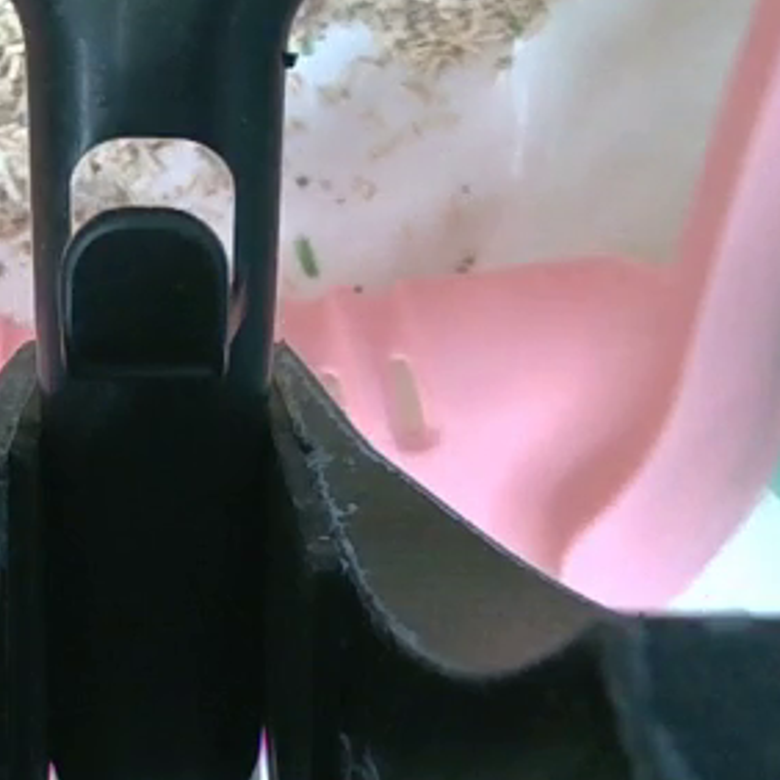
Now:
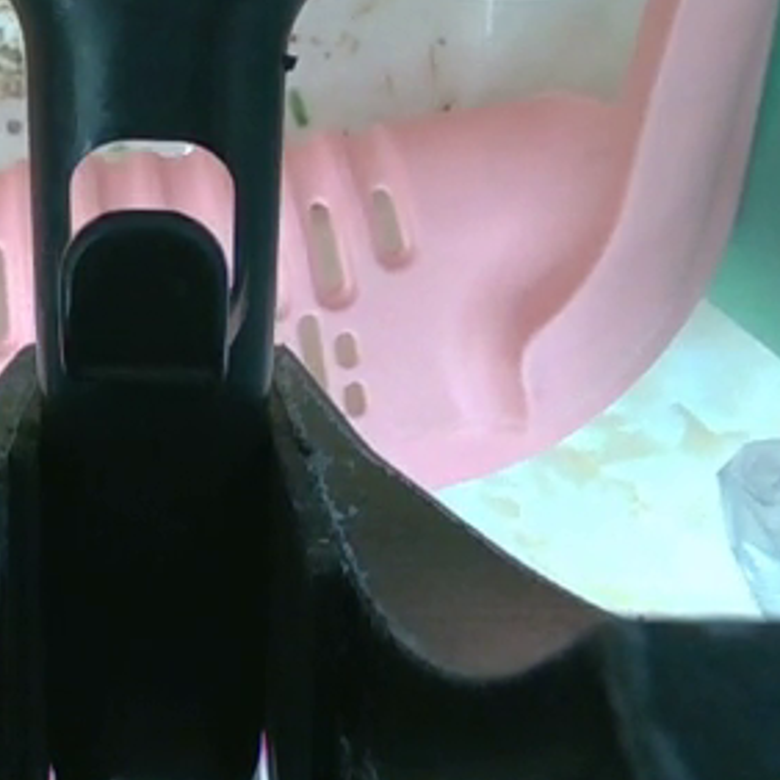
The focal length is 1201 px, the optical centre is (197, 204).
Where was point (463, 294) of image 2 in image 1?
[496, 479]
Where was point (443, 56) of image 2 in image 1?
[466, 205]
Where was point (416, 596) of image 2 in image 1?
on the gripper
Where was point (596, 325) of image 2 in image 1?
[648, 524]
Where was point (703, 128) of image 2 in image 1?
[773, 300]
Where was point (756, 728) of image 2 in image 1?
on the gripper
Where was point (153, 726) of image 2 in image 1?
moved
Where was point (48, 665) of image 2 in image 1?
on the gripper
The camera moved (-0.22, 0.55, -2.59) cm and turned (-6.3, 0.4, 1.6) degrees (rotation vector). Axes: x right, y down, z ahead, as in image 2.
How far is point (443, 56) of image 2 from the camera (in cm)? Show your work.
In image 1: (466, 205)
Lens distortion: small
Without the rotation = (466, 205) rotated by (6.3, -0.4, -1.6) degrees = (457, 65)
Shift in x = 457 - 443 = 14 px
Pixels from centre = 457 - 197 = 260 px
Depth = (focal length * move right - pixels from centre * move ahead) / shift = (1201 * (-0.22) - 260 * (-2.59)) / 14 = (-264.22 - (-673.4)) / 14 = 409.18 / 14 = 29.2 cm
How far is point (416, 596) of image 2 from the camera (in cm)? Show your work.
In image 1: it moves with the camera, so can't triangulate
Depth ~ 7.8 cm
